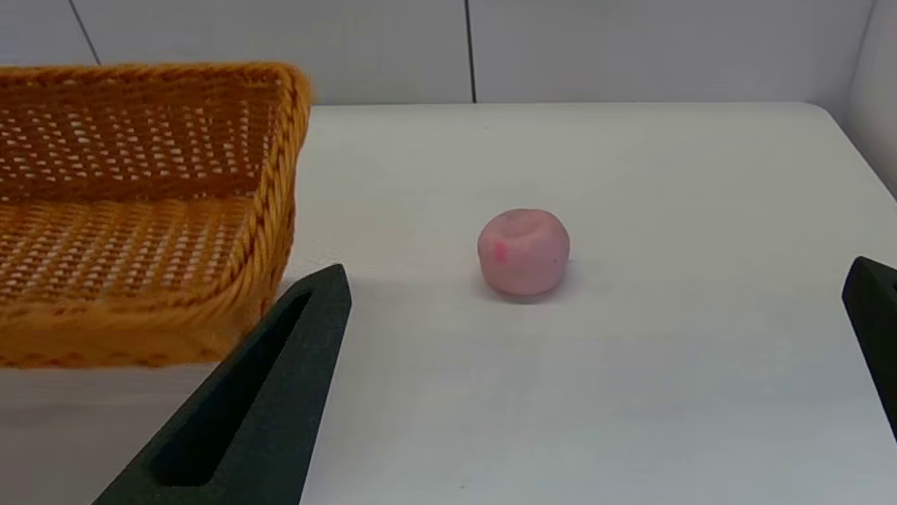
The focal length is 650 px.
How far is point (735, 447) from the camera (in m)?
0.33
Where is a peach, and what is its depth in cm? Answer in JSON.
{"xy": [522, 252], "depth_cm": 40.1}
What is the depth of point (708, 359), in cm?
38.5
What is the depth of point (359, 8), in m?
0.63
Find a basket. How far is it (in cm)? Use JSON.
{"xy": [82, 234], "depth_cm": 41.0}
